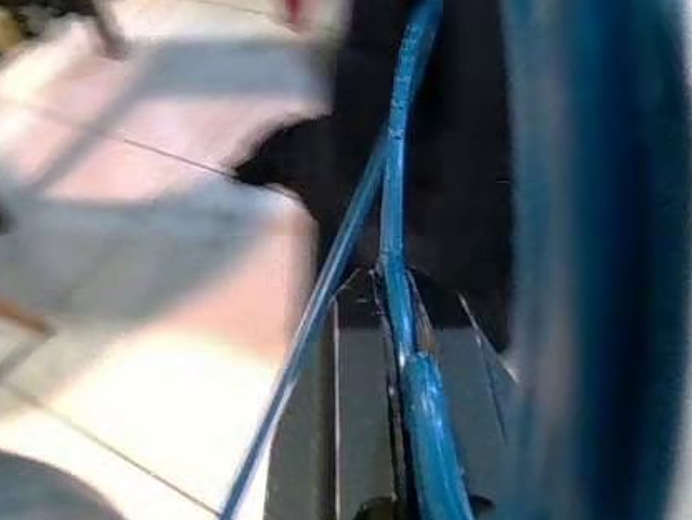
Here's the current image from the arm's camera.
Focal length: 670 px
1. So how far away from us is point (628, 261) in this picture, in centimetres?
From the lens, point (628, 261) is about 4.5 centimetres away.
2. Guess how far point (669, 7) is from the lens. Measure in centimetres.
The distance from the camera to point (669, 7) is 4.3 centimetres.
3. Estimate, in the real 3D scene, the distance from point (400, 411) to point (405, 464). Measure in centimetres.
Measured point to point, point (400, 411) and point (405, 464) are 0.6 centimetres apart.
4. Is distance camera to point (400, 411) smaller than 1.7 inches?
No
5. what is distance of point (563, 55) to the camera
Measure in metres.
The distance between the lens and point (563, 55) is 0.045 metres.
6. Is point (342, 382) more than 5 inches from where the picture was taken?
No
